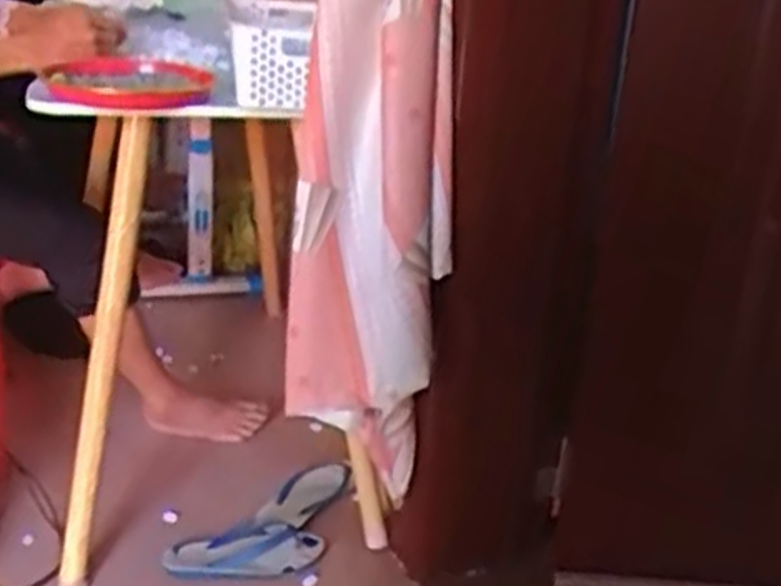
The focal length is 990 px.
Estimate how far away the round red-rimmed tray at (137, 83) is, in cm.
131.5
